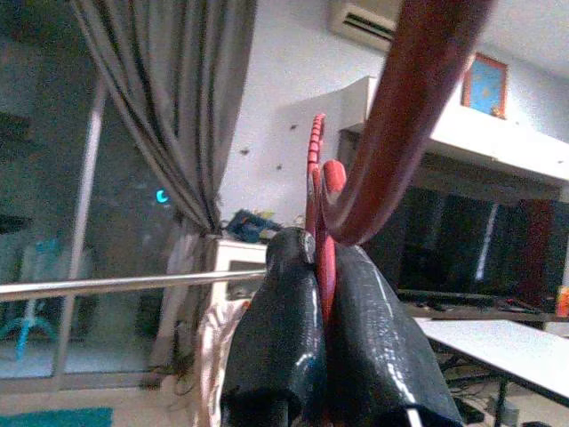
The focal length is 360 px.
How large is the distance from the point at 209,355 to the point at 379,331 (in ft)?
2.934

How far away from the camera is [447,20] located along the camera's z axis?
5.0 cm

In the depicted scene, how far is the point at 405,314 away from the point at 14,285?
0.534 metres

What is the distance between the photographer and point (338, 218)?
61 millimetres

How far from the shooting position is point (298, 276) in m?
0.069

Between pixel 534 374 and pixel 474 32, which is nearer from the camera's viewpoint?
pixel 474 32

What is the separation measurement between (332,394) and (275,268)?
0.083ft

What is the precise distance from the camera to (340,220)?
2.38 inches

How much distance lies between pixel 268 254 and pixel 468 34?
2.20 inches

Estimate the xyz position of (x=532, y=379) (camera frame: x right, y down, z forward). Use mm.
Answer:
(602, 410, 887)

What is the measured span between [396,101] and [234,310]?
0.882 metres

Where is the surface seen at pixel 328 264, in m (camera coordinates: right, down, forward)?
(0.008, 0.010, 0.072)

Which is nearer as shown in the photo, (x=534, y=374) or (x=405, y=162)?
(x=405, y=162)

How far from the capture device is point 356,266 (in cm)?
7.2

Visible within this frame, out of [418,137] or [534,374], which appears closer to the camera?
[418,137]

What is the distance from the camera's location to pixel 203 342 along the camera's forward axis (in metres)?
0.877

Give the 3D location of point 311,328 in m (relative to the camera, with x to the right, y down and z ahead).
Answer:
(0.004, 0.019, 0.060)

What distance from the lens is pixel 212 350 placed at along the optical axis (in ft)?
2.853

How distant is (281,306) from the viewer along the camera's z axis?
0.207ft

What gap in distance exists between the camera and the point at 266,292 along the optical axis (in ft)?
0.224
